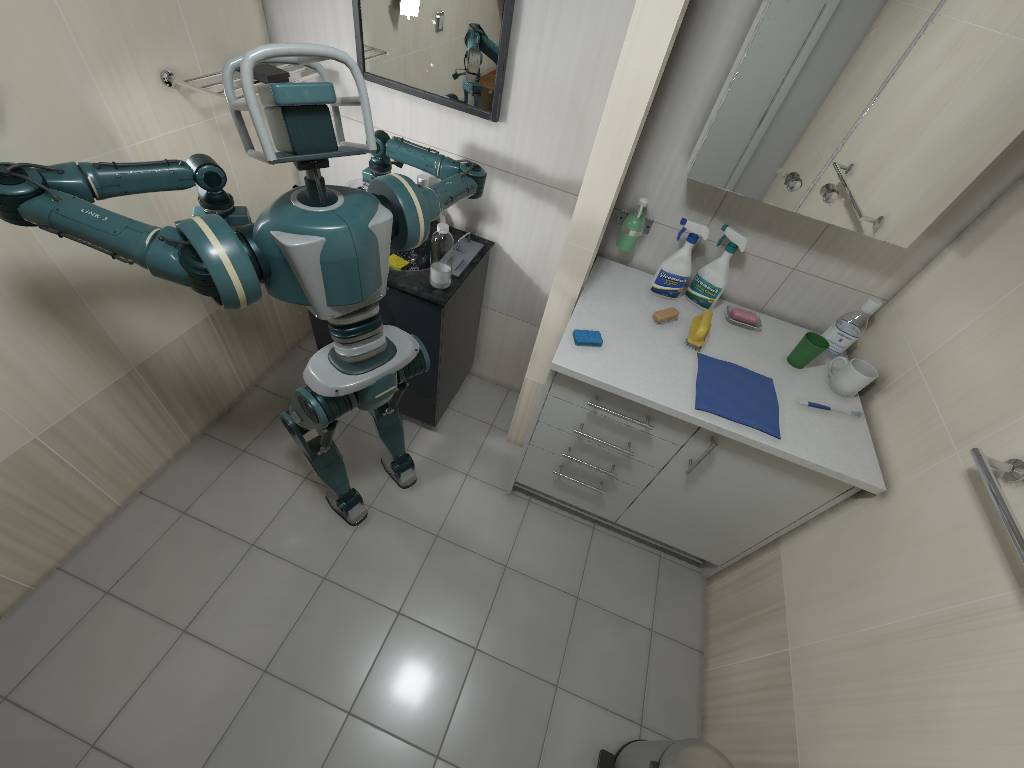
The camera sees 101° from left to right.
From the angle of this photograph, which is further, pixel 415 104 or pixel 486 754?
pixel 415 104

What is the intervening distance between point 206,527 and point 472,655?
1.09m

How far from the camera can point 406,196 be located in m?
0.99

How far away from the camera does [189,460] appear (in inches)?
68.42

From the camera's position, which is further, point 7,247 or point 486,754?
point 486,754

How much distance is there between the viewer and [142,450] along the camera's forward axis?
1573mm

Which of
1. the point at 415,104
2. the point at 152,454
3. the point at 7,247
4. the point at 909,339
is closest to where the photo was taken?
the point at 7,247

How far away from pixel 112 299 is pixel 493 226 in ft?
4.09

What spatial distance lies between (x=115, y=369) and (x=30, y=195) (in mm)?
833

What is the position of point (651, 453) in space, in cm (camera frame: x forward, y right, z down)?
(135.1, 44.6, 22.2)

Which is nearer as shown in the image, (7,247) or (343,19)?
(7,247)

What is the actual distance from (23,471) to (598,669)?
75.12 inches

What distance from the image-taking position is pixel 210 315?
1636mm

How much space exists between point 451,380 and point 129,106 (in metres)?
1.31

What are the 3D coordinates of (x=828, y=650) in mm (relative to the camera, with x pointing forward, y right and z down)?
(1072, 804, 677)

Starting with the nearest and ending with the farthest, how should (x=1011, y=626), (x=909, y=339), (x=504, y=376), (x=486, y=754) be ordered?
(x=1011, y=626), (x=909, y=339), (x=486, y=754), (x=504, y=376)

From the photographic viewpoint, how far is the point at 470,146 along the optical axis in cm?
146.4

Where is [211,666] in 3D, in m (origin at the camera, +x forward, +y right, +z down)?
(1.331, -0.947, 0.890)

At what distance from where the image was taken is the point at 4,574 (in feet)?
4.20

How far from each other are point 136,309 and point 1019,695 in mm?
2270

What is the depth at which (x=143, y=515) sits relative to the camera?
1577mm

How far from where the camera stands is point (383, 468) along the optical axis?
1.86 meters

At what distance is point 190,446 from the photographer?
5.828 feet
